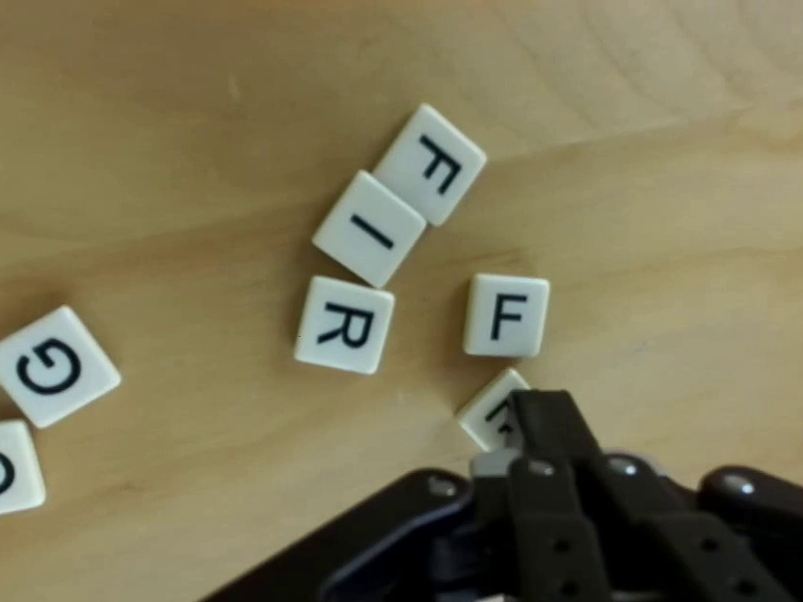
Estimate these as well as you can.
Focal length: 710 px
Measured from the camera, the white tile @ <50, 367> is five inches away.
